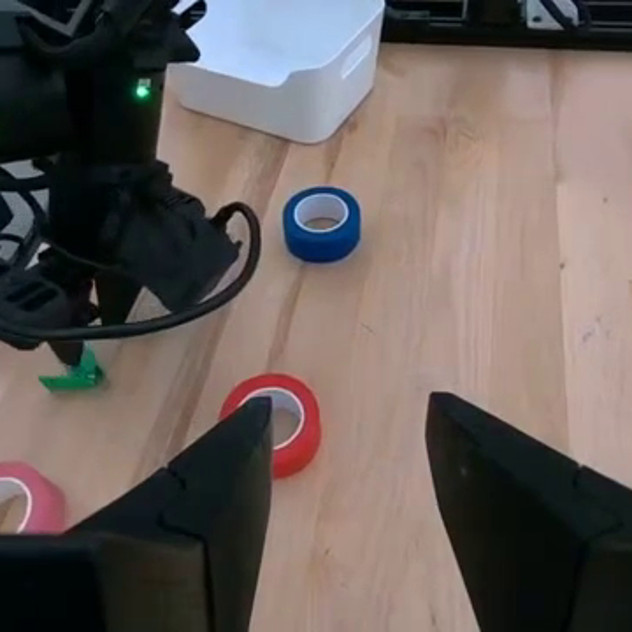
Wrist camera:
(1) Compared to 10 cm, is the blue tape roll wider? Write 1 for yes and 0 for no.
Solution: 0
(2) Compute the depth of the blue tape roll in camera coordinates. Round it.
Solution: Roughly 43 cm from the viewpoint.
